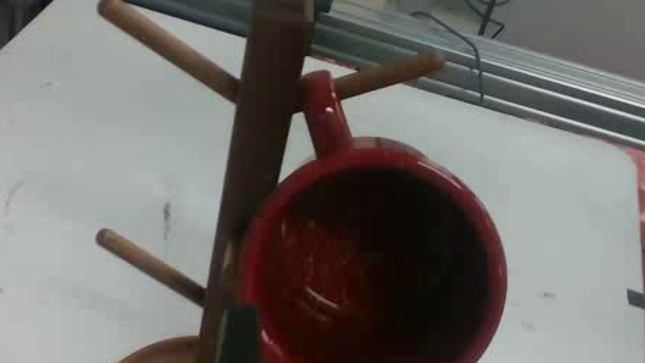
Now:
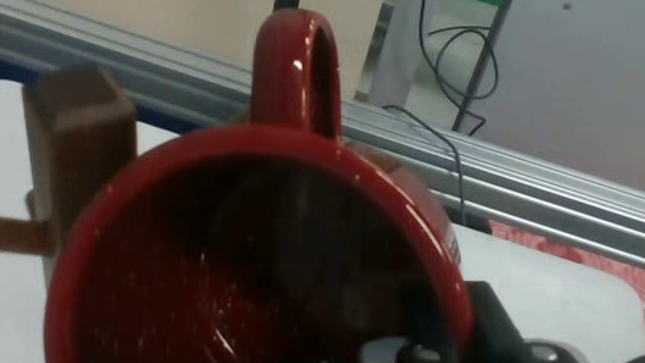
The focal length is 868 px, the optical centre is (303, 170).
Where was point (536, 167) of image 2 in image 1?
[549, 64]
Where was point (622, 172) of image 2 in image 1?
[631, 71]
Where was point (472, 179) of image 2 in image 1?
[491, 75]
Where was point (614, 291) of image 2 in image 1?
[612, 159]
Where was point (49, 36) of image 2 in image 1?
out of view
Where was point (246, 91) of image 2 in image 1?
hidden
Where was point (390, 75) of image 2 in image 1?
out of view
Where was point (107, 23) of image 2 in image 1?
out of view
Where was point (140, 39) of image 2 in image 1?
out of view
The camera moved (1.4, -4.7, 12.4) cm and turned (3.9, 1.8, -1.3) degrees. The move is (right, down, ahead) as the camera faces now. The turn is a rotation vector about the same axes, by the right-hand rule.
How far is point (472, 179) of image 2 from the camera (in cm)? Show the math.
Same point in image 1: (491, 75)
Lens distortion: small
Corrected for the turn = (491, 75) rotated by (-3.9, -1.8, 1.3) degrees = (463, 139)
Parallax in y = 139 − 179 = -40 px
Pixels from centre = 139 − 170 = -31 px
Depth = (focal length × move down − pixels from centre × move ahead) ÷ parallax = (868 × (-4.7) − (-31) × 12.4) ÷ (-40) = (-4079.6 − (-384.4)) ÷ (-40) = -3695.2 ÷ (-40) = 92.4 cm
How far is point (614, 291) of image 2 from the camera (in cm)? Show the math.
Same point in image 1: (612, 159)
Lens distortion: small
Corrected for the turn = (612, 159) rotated by (-3.9, -1.8, 1.3) degrees = (582, 225)
Parallax in y = 225 − 291 = -66 px
Pixels from centre = 225 − 170 = 55 px
Depth = (focal length × move down − pixels from centre × move ahead) ÷ parallax = (868 × (-4.7) − 55 × 12.4) ÷ (-66) = (-4079.6 − 682) ÷ (-66) = -4761.6 ÷ (-66) = 72.1 cm
